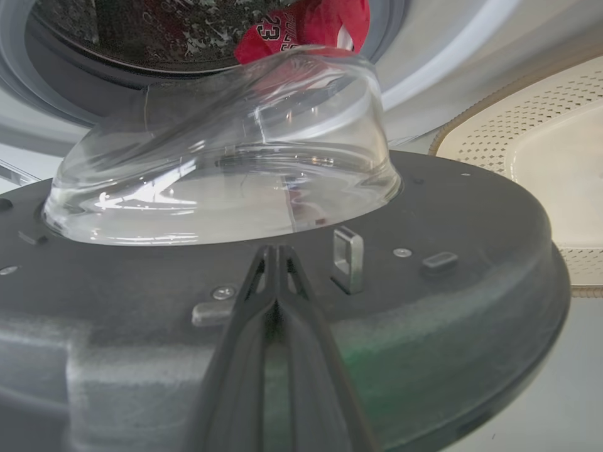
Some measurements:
Q: From where this photo was taken, how far away is the point at (102, 46)? Answer in a sentence.
A: The distance between the lens and the point at (102, 46) is 29.2cm.
Q: Can you estimate how far the point at (411, 28) is from the point at (93, 27)? Answer in a sentence.
A: From the point at (93, 27) to the point at (411, 28) it is 28.7cm.
Q: Please tell me whether the point at (93, 27) or the point at (494, 21) is farther from the camera. Answer in a sentence.
A: Of the point at (93, 27) and the point at (494, 21), the more distant from the viewpoint is the point at (93, 27).
